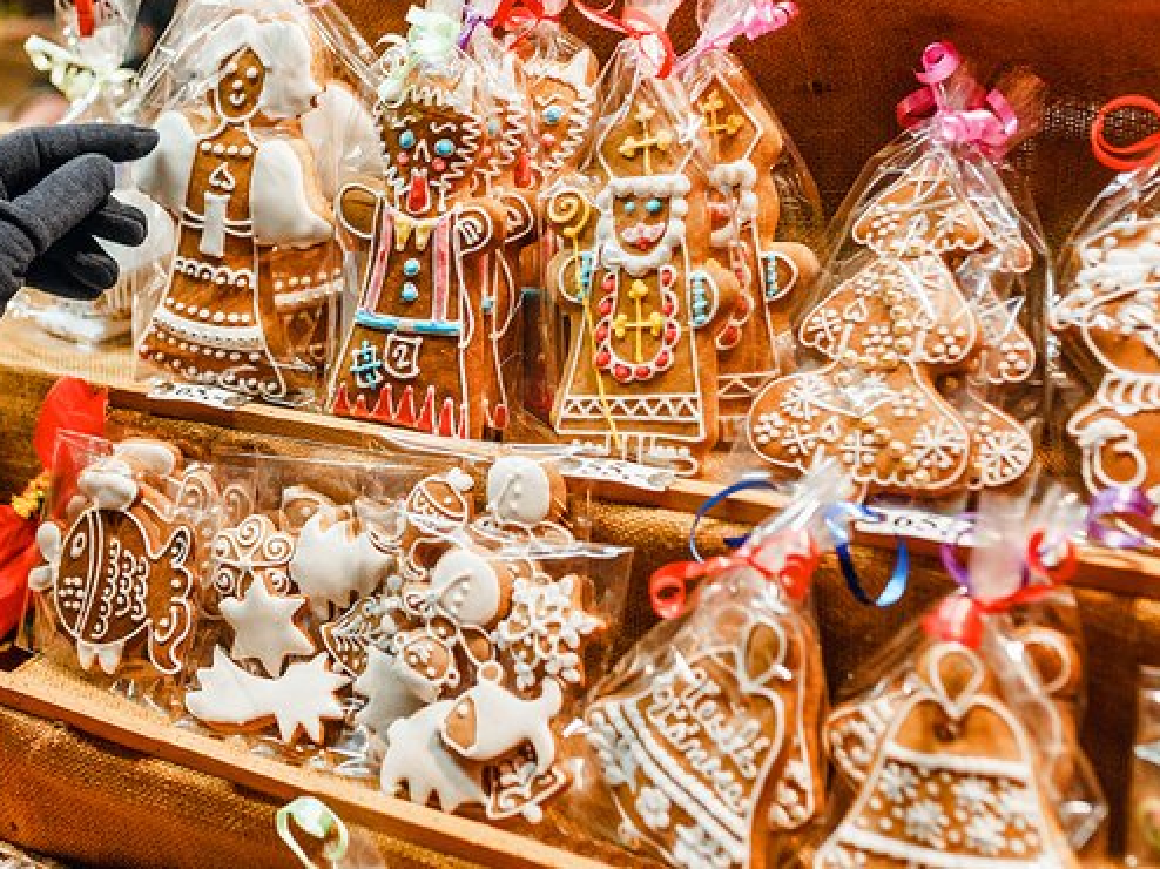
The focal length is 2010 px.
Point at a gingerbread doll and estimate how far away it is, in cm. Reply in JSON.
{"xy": [243, 219], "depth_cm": 116.3}
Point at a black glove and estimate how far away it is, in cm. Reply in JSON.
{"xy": [12, 226], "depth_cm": 109.7}
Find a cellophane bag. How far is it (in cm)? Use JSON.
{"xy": [247, 146], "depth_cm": 116.0}
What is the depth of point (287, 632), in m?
1.110
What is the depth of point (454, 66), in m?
1.105
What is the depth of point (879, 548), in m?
1.009
